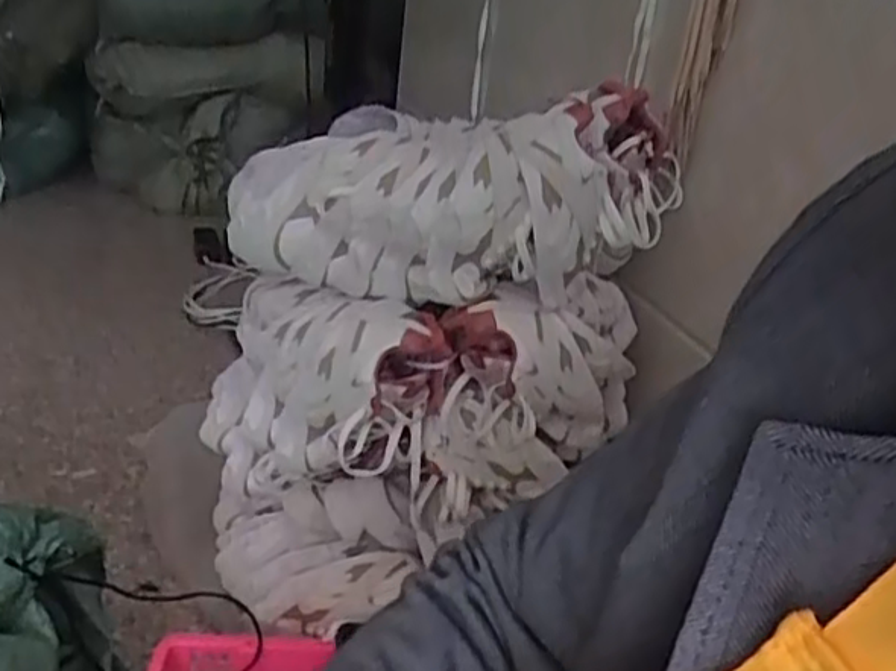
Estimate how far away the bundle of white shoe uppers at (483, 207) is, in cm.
77.6
